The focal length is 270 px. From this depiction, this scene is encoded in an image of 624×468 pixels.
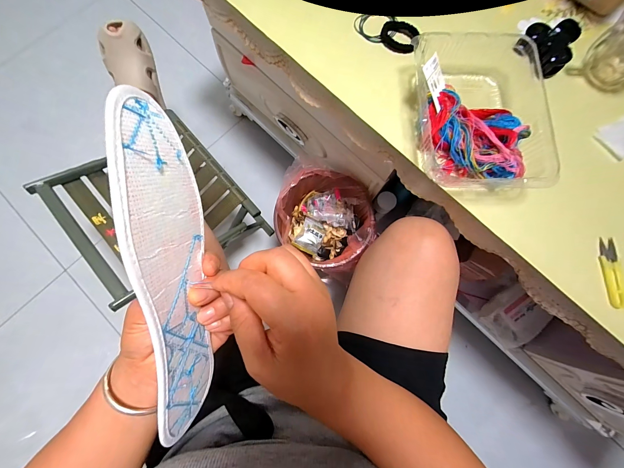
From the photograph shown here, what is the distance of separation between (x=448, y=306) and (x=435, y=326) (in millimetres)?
36

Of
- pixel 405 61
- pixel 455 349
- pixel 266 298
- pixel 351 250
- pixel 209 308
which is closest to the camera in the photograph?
pixel 266 298

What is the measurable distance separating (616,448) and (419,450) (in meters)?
1.10

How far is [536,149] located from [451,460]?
0.37 metres

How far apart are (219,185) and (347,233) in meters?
0.33

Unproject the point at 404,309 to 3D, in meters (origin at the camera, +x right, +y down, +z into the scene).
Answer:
(0.125, 0.102, 0.362)

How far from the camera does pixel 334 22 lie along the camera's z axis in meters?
0.44

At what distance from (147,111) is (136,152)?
34mm

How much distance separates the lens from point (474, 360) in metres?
0.84

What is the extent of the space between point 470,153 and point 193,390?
41.2 centimetres

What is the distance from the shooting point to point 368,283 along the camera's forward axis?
1.313ft

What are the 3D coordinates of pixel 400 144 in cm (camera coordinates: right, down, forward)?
(13.3, -13.4, 40.0)

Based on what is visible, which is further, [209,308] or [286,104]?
[286,104]

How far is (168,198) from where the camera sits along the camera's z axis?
17.6 centimetres

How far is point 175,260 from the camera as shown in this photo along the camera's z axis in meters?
0.18

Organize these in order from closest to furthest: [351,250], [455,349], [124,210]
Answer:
[124,210] < [351,250] < [455,349]

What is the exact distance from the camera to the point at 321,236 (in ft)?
2.12

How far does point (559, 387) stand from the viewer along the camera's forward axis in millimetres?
664

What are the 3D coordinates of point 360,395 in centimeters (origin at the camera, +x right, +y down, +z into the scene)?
(3.9, 13.0, 21.5)

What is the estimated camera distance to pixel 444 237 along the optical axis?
0.38m

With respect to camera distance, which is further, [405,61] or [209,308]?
[405,61]

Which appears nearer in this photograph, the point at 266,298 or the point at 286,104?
the point at 266,298

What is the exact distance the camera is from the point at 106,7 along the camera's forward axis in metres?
1.08
